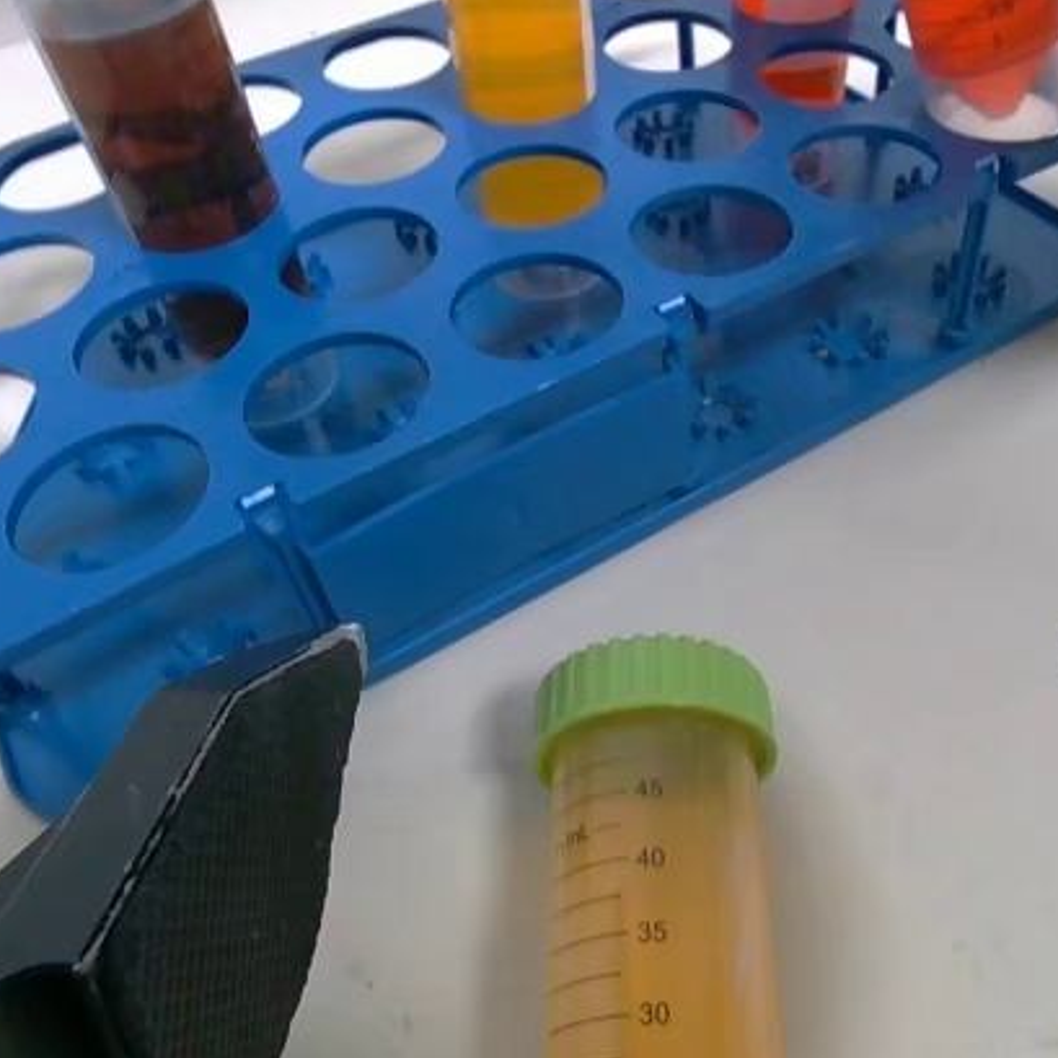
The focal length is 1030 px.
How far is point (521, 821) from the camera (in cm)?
16.1
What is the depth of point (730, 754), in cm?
13.7
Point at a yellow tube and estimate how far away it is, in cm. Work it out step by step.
Position in the image: (660, 966)
Endpoints: (548, 913), (768, 911)
Size in the image = sqrt((768 - 548)^2 + (913 - 911)^2) = 220 px
True size ≈ 2.7 cm
Distance from the camera = focal length * true size / size in the image = 1030 * 2.7 / 220 = 12.6 cm
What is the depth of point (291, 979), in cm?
7.9
